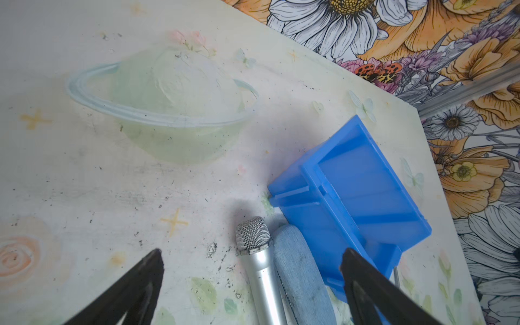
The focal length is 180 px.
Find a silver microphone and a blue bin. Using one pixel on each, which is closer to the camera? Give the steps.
Silver microphone: at (253, 236), depth: about 22.5 cm
Blue bin: at (340, 194), depth: about 36.6 cm
Compare the depths: 22.5 < 36.6
Closer to the camera: silver microphone
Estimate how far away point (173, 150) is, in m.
0.259
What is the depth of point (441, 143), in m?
0.675
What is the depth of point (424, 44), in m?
0.497
